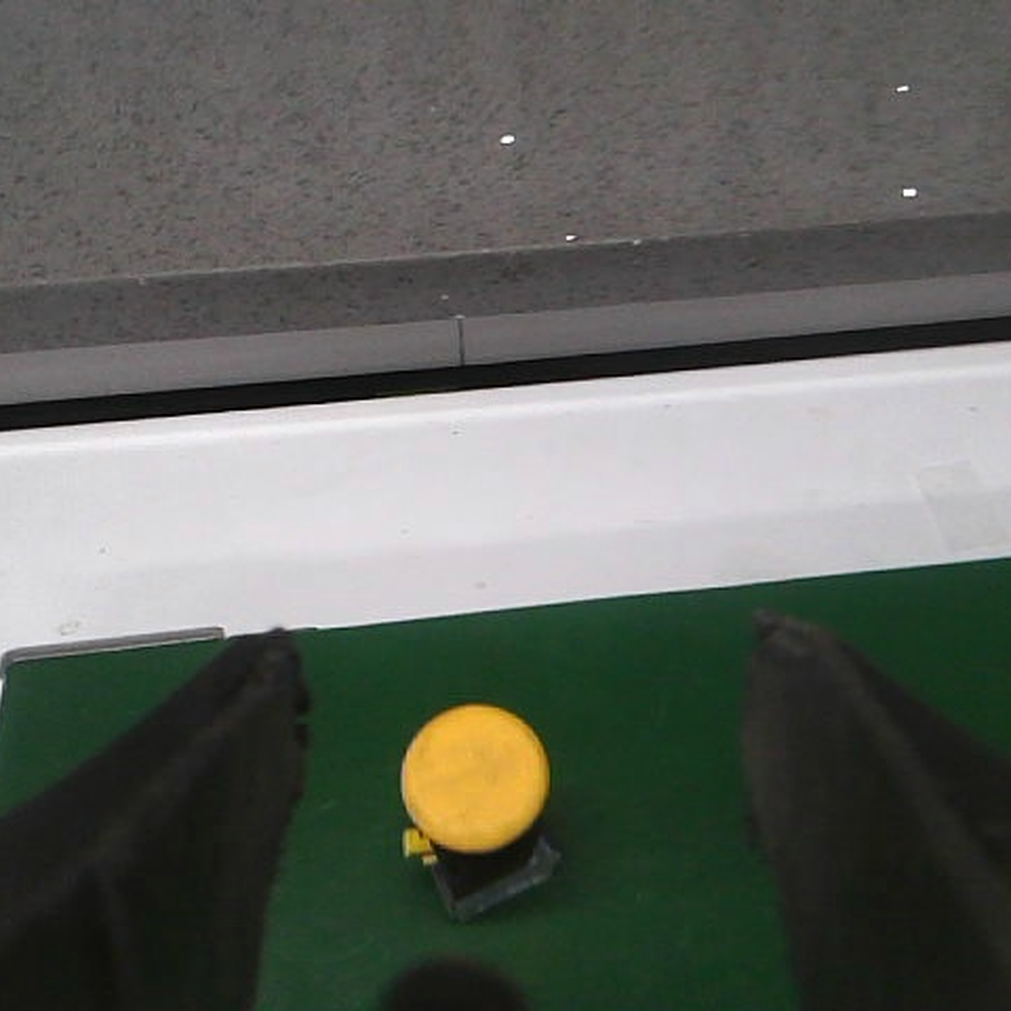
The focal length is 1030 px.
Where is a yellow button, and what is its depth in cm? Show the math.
Position in the image: (477, 767)
Endpoints: (422, 831), (528, 725)
Size in the image = √((528 − 422)² + (831 − 725)²) = 150 px
Real size ≈ 4.1 cm
Depth = focal length × real size / size in the image = 1030 × 4.1 / 150 = 28.2 cm
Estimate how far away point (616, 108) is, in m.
0.516
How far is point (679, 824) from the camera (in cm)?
33.0
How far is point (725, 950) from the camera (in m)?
0.306
